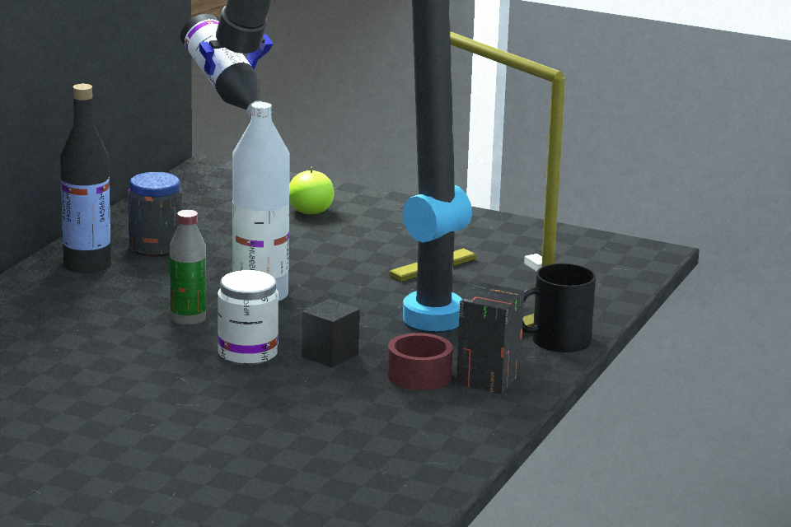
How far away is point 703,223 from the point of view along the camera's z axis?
612.7cm

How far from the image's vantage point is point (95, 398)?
10.384 ft

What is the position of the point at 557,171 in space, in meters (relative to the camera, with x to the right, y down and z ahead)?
(0.243, -0.138, 3.352)

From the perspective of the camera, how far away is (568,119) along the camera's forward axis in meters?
6.91

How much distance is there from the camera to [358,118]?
269.97 inches

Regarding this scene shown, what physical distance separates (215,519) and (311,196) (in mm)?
1050

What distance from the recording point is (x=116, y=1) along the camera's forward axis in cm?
377.2

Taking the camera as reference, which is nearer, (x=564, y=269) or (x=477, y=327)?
(x=477, y=327)

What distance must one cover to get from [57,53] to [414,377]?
87.2 cm

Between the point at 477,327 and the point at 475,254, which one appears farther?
the point at 475,254

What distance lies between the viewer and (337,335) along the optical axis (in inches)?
128.71

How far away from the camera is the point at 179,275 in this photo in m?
3.38

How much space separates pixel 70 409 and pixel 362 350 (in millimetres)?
463

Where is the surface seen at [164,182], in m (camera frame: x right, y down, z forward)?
(-0.375, -0.132, 3.632)

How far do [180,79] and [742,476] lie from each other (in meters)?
1.56

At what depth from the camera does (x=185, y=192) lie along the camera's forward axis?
3927 millimetres

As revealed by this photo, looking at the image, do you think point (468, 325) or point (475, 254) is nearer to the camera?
point (468, 325)
